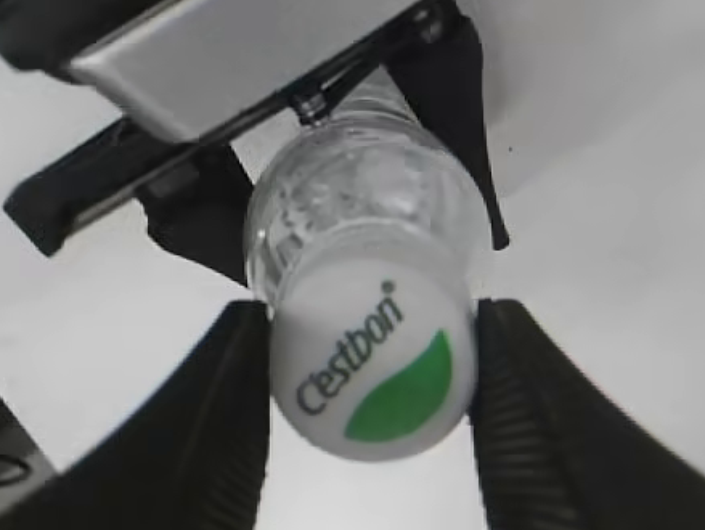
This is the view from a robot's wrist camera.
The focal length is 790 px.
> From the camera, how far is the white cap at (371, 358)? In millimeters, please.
111
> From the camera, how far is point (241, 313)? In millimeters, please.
113
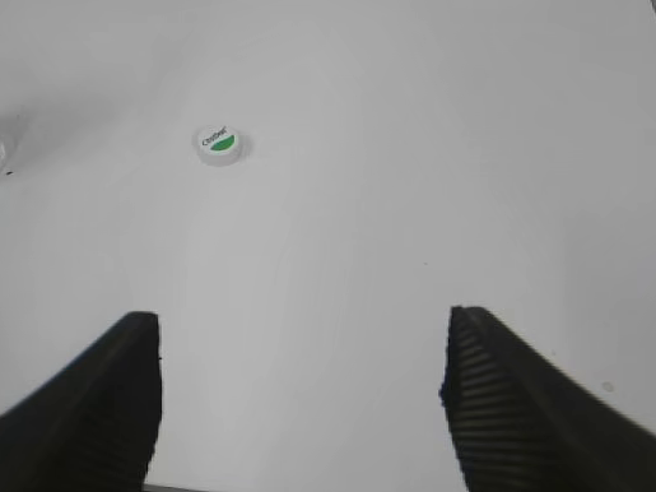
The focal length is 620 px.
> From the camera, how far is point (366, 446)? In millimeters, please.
342
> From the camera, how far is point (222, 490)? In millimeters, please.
324
